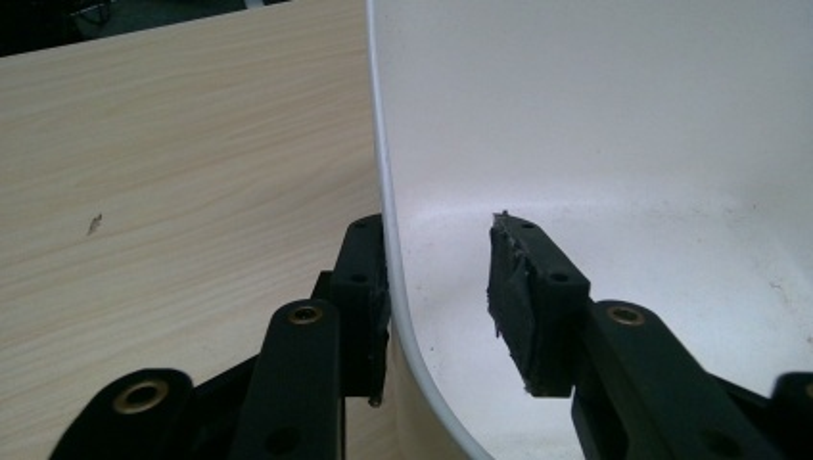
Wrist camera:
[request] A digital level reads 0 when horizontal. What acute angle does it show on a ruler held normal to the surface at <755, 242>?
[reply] approximately 78°
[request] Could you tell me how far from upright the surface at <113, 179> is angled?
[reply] approximately 90°
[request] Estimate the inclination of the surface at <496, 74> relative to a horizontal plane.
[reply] approximately 66°
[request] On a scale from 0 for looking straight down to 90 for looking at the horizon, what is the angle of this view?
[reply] approximately 36°
